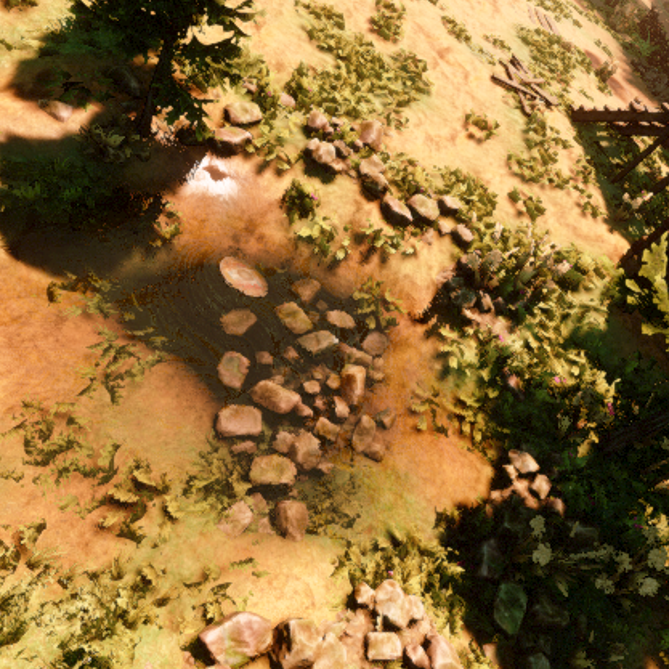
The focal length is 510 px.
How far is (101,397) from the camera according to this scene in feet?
19.6

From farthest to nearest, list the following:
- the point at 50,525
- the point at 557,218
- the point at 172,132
1. the point at 557,218
2. the point at 172,132
3. the point at 50,525

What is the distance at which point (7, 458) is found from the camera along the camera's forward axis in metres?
5.29

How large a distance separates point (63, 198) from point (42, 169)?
441mm

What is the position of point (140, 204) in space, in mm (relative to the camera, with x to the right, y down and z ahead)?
(-2578, -1787, 7141)

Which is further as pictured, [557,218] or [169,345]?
[557,218]

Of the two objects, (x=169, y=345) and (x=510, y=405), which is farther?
(x=510, y=405)

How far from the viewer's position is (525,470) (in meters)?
7.08

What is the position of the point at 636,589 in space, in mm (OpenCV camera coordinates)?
(3843, 3212, 6384)

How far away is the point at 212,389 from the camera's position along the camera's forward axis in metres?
6.72

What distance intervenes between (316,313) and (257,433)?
211cm

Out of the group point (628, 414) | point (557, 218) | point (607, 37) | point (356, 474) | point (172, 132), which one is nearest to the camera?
point (356, 474)

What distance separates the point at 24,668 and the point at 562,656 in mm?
5400

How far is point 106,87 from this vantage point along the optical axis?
721 cm

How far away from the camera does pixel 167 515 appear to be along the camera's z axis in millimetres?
5487

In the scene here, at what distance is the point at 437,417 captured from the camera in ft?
24.8

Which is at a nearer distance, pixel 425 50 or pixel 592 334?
pixel 592 334

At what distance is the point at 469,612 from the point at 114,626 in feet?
12.0

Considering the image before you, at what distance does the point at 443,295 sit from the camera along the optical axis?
834 centimetres

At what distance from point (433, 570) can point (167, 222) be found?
566cm

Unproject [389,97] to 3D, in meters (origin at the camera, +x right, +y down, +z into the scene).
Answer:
(1.11, -4.75, 9.83)

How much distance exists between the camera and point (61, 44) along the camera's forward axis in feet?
24.1

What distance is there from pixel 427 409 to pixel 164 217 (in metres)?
4.62
